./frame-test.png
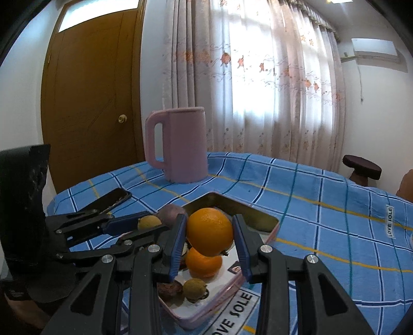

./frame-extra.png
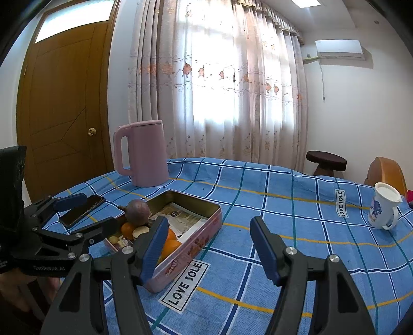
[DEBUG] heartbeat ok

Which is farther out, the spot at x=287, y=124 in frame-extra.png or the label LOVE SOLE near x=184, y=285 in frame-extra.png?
the spot at x=287, y=124 in frame-extra.png
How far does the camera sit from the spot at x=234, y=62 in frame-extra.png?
1202 mm
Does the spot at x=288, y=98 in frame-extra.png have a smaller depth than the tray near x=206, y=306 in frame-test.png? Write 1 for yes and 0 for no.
0
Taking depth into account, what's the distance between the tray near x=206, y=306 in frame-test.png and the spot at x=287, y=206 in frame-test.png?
285 mm
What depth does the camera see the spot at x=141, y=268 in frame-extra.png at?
67 mm
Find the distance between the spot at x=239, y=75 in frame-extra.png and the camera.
1265 mm
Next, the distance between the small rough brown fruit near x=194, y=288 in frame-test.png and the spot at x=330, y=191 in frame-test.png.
370 mm
